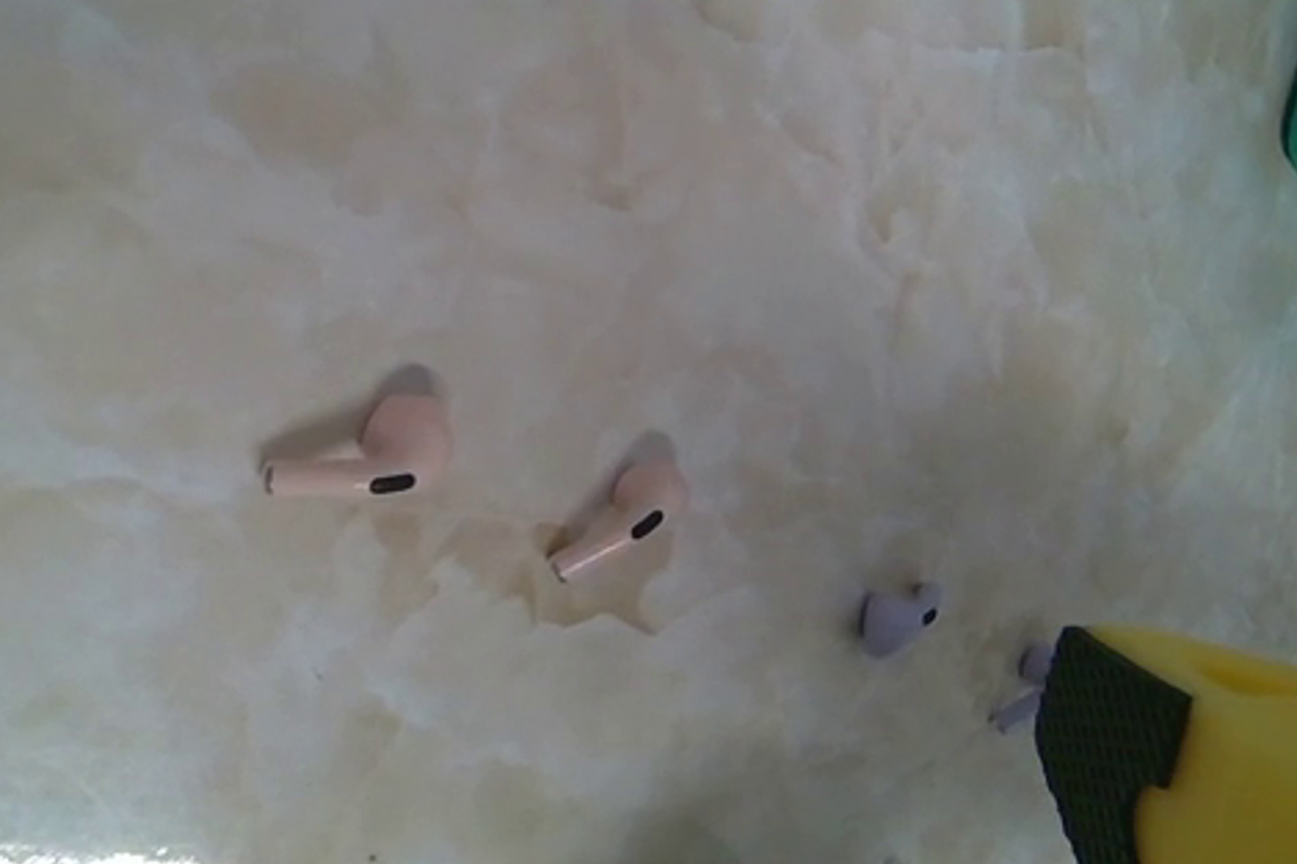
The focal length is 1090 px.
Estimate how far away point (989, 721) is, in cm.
32.8
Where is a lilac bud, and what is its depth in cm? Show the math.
Position in the image: (898, 616)
Edges: (860, 626), (937, 614)
Apparent size = √((937 − 860)² + (626 − 614)²) = 78 px
Real size ≈ 2.1 cm
Distance from the camera = focal length × real size ÷ apparent size = 1090 × 2.1 ÷ 78 = 29.3 cm
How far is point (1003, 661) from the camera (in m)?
0.328
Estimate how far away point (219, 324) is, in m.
0.172
